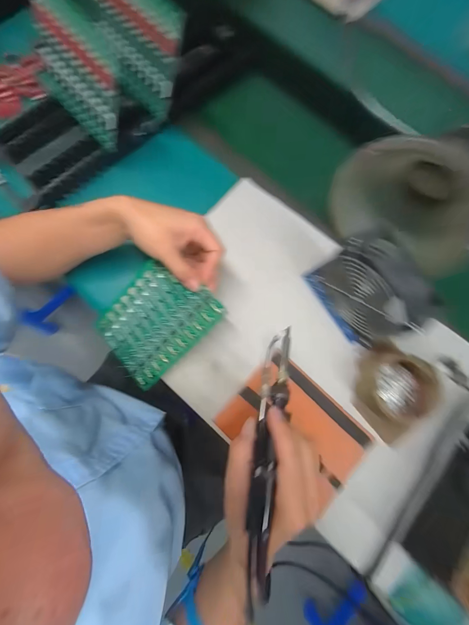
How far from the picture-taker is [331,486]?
328 mm

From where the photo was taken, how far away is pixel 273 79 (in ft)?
1.495

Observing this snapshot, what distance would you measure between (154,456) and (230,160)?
47.5 centimetres

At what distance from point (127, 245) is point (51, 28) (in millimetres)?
298

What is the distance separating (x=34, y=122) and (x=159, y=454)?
544 mm

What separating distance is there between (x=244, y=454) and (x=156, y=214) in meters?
0.268

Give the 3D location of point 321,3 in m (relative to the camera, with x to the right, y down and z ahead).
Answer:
(0.172, -0.616, 0.515)

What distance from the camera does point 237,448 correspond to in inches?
9.84

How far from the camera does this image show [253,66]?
0.445m

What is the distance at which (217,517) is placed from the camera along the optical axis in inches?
19.45

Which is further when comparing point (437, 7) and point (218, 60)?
point (437, 7)

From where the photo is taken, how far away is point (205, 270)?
0.313 m

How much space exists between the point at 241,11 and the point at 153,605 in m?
0.904

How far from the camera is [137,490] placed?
0.963 feet

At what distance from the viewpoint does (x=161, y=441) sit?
391 mm

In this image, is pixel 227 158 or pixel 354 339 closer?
pixel 354 339

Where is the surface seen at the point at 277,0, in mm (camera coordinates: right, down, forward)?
(88, -635, 526)

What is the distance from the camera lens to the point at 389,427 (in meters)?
0.349

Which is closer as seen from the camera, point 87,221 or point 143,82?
point 87,221

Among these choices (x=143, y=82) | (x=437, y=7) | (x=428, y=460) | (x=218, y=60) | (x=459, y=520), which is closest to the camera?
(x=459, y=520)

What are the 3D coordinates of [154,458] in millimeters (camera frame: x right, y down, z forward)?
(-109, 198, 350)

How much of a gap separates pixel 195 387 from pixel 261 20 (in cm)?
71.6

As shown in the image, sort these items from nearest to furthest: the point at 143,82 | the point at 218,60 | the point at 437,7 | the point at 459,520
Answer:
the point at 459,520, the point at 143,82, the point at 218,60, the point at 437,7
